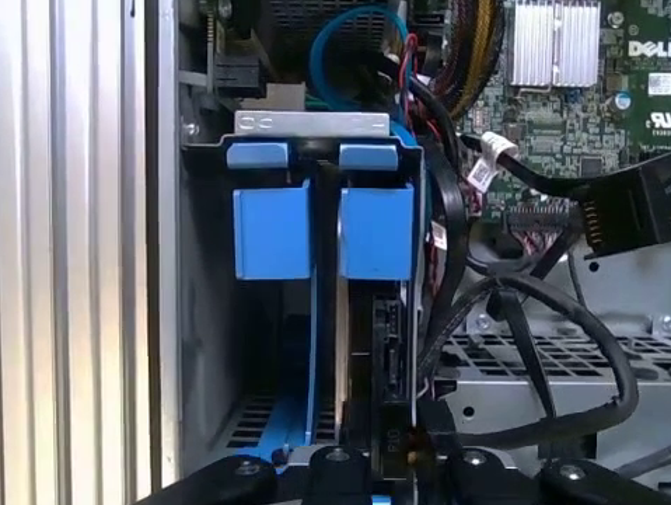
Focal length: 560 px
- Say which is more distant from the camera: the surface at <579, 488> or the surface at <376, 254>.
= surface at <376, 254>
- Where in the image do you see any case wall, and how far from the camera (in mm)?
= <168, 260>, 149 mm
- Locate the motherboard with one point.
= <561, 119>
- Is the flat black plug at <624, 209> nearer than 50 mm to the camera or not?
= no
